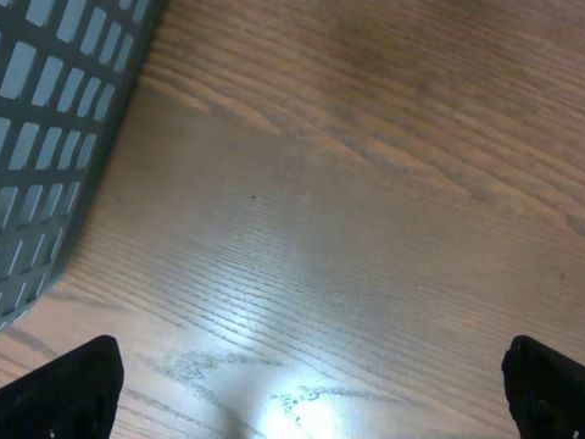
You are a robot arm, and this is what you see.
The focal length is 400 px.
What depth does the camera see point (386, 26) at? 0.309 m
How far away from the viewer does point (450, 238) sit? 0.319 m
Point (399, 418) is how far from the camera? 0.335 m
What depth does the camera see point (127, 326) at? 0.347 m
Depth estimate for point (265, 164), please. 0.326 m
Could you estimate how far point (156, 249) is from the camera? 0.339 m
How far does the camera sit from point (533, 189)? 0.310 m
